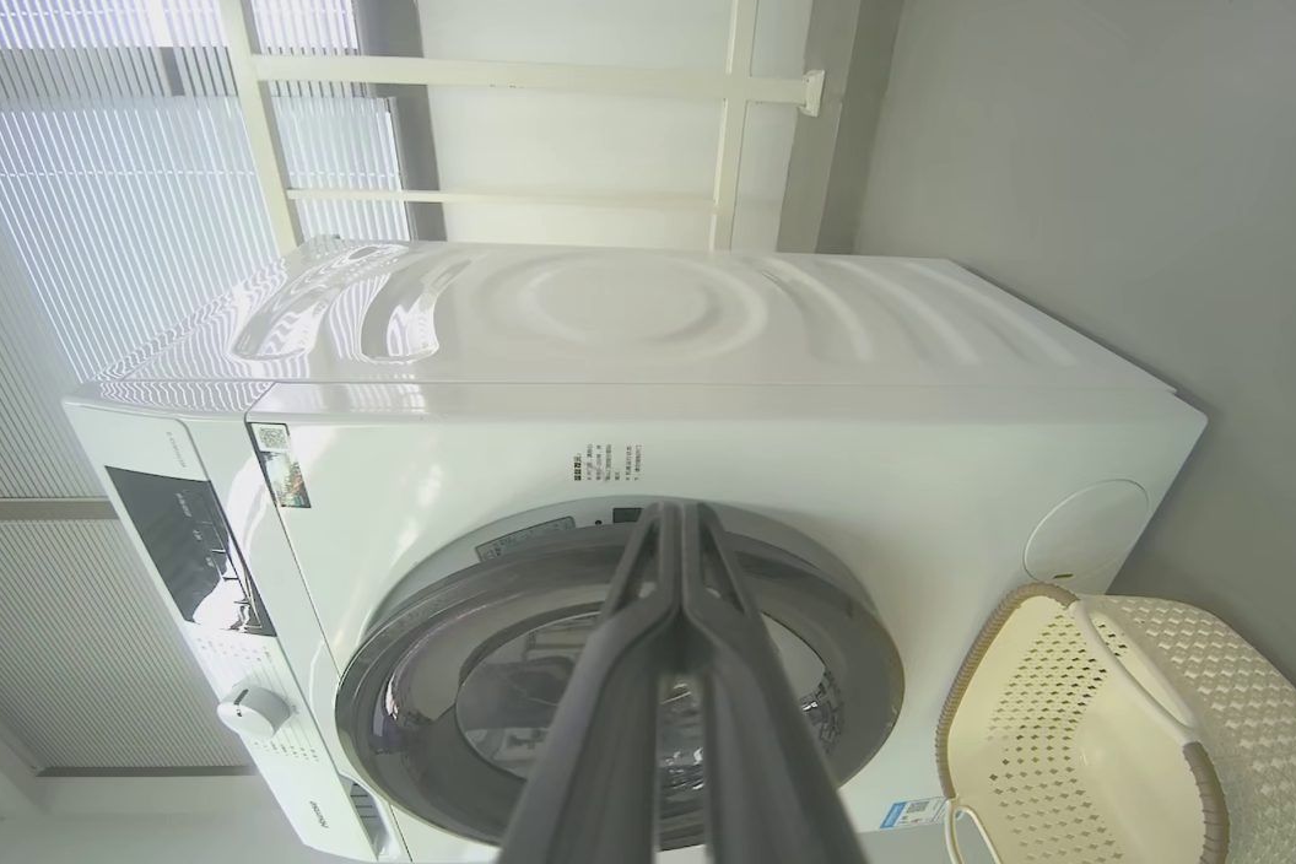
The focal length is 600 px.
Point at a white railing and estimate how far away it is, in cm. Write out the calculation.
Position in the image: (732, 86)
Edge pixels: (243, 116), (745, 116)
Span in pixels = 745 - 243 = 502 px
Actual span: about 93.1 cm
Distance from the camera = focal length * actual span / span in pixels = 600 * 93.1 / 502 = 111.3 cm
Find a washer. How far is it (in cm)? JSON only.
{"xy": [388, 444], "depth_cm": 39.3}
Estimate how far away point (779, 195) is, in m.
1.306
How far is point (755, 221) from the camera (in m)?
1.333
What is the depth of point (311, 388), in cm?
41.1
